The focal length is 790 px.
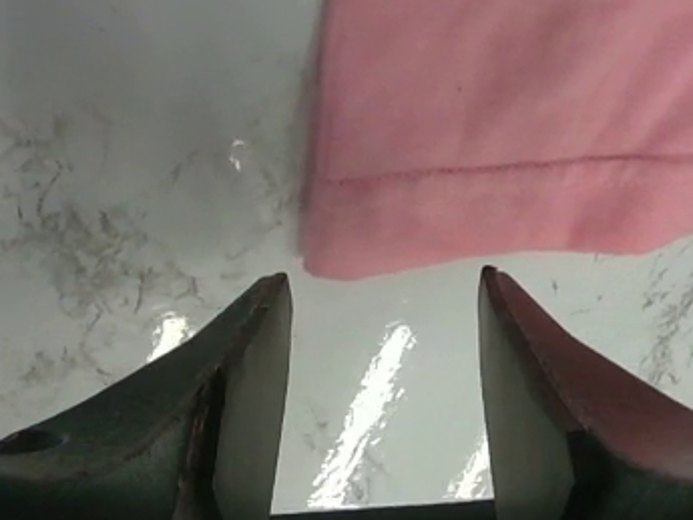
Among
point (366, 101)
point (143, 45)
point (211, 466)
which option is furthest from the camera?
point (366, 101)

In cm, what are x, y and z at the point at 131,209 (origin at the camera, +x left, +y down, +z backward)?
(4.0, -1.0, -14.8)

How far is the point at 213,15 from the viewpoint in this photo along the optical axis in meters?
0.13

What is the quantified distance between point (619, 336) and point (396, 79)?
0.371 ft

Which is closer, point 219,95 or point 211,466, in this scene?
point 211,466

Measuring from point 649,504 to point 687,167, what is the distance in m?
0.16

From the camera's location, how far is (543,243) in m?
0.19

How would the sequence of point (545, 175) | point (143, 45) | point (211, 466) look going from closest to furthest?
point (211, 466) → point (143, 45) → point (545, 175)

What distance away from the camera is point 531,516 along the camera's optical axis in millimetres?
95

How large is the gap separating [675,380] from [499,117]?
0.417 ft

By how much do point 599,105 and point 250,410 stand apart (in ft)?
0.35

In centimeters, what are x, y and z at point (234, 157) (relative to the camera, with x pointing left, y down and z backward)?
(2.1, -1.9, -14.9)

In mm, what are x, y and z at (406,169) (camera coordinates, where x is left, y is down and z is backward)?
(-13, -19, -163)

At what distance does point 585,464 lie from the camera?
70 millimetres

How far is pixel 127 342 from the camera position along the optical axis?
16.6 cm

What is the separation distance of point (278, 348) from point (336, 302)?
0.05 metres

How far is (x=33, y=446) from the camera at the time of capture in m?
0.07

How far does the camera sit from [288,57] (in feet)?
0.46

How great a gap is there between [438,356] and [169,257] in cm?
7.6

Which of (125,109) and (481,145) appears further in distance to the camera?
(481,145)

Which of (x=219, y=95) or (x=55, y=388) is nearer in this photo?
(x=219, y=95)

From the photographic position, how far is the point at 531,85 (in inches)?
6.34

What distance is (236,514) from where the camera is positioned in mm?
100
